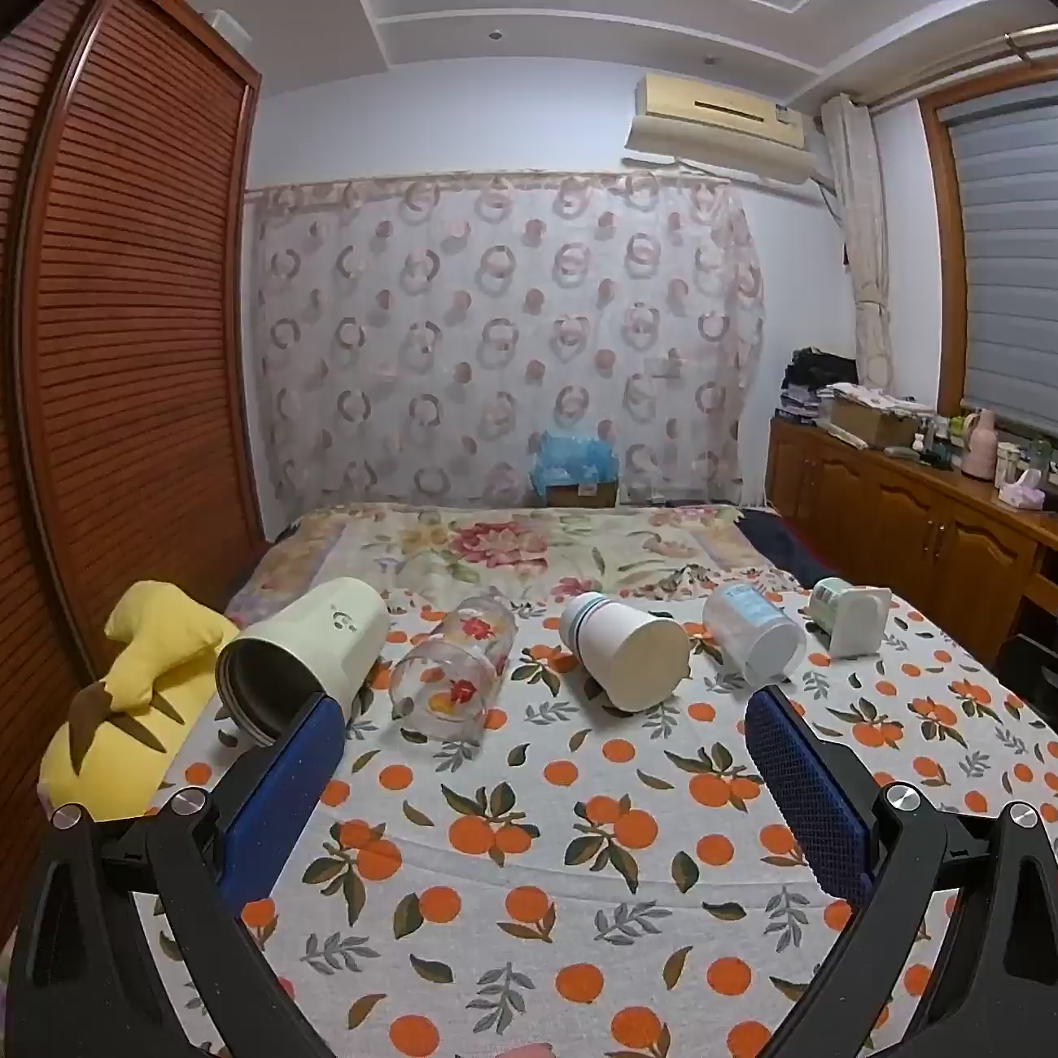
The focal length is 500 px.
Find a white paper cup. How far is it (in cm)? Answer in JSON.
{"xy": [635, 652], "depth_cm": 31.9}
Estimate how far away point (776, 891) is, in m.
0.194
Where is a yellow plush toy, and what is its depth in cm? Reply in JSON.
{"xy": [128, 718], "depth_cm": 37.6}
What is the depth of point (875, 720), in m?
0.305
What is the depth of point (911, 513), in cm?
134.0
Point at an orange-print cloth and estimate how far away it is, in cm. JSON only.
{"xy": [585, 880], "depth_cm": 21.4}
